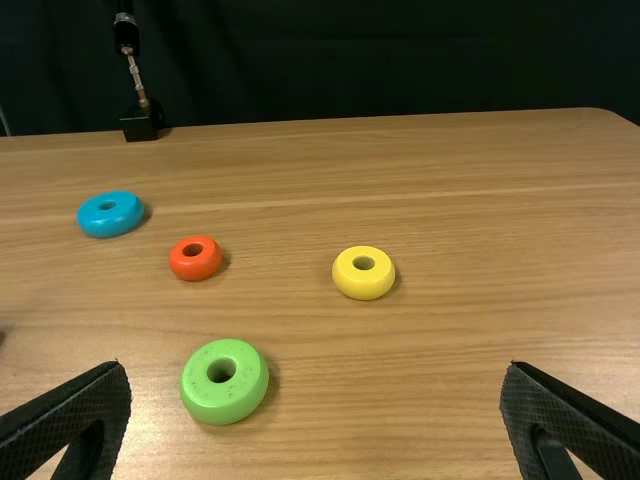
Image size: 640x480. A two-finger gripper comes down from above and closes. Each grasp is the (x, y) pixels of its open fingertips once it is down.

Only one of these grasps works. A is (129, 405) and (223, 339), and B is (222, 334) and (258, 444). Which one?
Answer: B

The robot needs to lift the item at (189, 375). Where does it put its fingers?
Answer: [[166, 413], [283, 364]]

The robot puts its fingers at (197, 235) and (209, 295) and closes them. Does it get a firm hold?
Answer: Yes

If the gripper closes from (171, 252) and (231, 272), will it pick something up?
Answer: Yes

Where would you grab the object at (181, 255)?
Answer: [[159, 275], [234, 253]]

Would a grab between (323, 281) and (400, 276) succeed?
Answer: Yes

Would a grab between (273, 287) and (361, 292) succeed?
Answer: No

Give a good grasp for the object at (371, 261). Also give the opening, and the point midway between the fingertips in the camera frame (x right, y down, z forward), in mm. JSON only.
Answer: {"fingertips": [[319, 276], [406, 281]], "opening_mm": 69, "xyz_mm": [39, 30, 312]}

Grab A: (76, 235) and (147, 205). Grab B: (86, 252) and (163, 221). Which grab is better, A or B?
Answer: A

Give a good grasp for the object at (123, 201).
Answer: [[70, 234], [154, 206]]

